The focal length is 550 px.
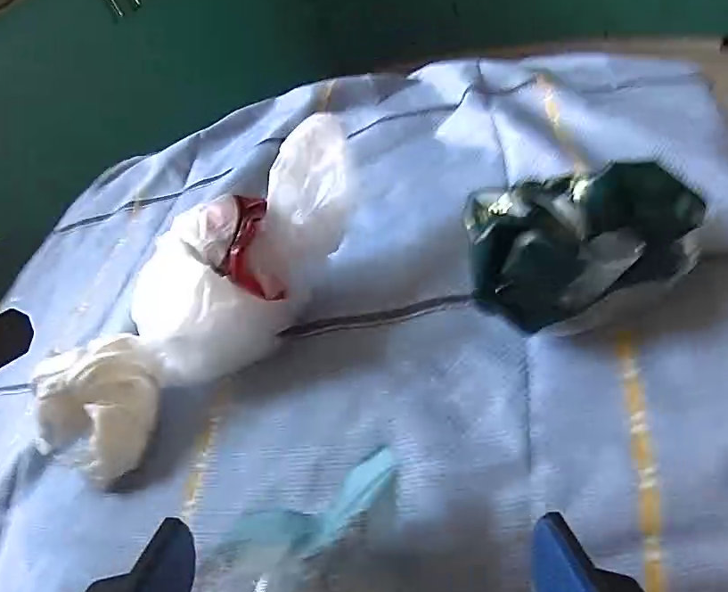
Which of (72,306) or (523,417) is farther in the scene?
(72,306)

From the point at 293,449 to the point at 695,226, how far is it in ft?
0.512

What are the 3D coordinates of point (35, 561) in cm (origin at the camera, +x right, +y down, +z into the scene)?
(-15.0, 11.3, 19.3)

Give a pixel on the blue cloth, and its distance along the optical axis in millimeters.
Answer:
[669,302], 173 millimeters

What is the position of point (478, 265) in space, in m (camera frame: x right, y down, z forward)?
(0.035, -0.010, 0.164)

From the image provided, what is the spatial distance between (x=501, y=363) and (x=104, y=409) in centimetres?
15.2

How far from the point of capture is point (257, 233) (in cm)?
20.3

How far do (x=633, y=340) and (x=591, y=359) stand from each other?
0.017 meters

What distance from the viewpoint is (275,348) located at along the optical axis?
22.0 cm

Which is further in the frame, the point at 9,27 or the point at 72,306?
the point at 9,27

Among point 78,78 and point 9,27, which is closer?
point 9,27

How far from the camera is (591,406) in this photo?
6.23 inches

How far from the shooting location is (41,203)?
2.551ft

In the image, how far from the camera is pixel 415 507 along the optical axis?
0.509 ft

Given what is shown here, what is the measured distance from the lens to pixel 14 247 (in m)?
0.730

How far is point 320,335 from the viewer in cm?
22.2

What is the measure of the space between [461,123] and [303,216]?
0.138 m

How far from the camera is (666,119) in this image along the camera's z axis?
0.247m
